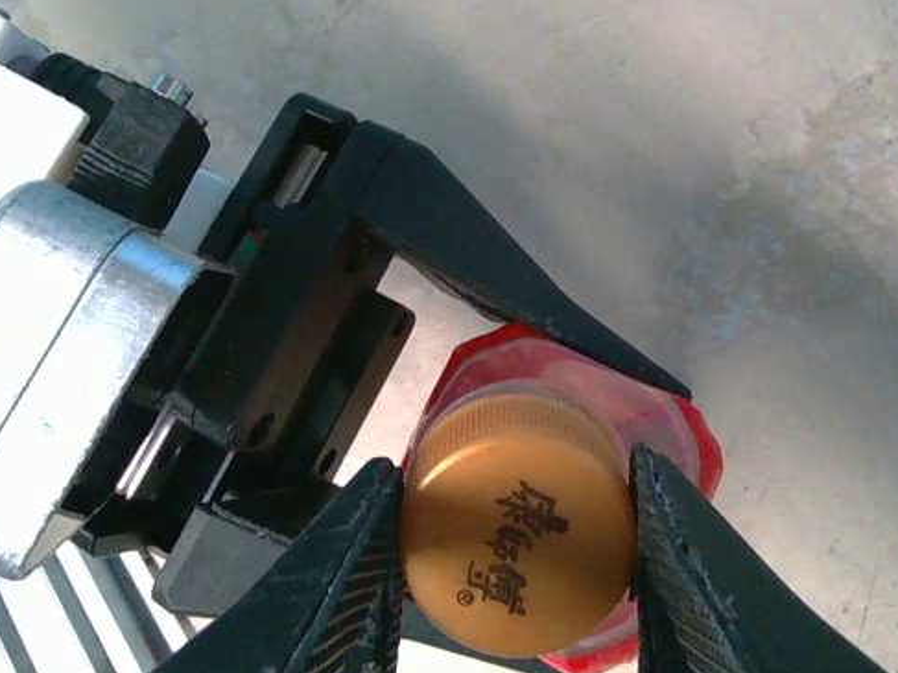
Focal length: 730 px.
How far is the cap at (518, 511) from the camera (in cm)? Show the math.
Actual size ≈ 3.3 cm
Opposite edges: (518, 388), (518, 657)
Apparent size = 657 − 388 = 269 px
Depth = focal length × actual size ÷ apparent size = 730 × 3.3 ÷ 269 = 9.0 cm
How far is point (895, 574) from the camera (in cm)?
27.0
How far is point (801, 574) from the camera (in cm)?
27.5
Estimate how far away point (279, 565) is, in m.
0.066
